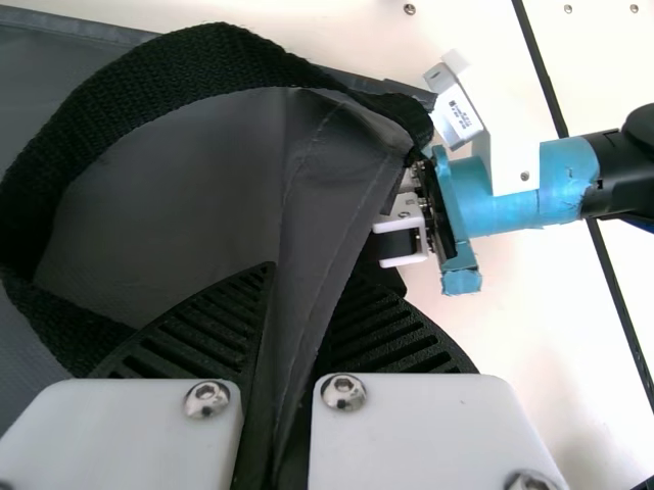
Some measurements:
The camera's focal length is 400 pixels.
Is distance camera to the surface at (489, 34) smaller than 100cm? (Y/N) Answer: Y
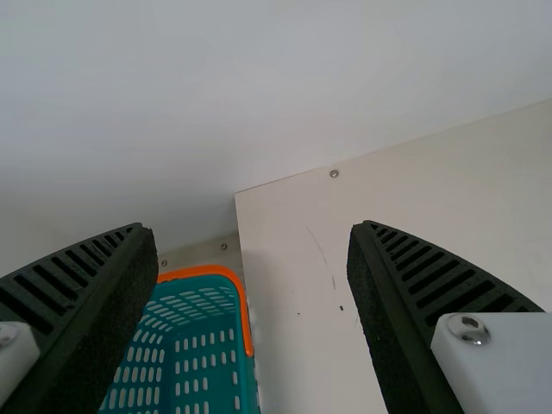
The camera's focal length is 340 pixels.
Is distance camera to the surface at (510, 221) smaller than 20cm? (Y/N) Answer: N
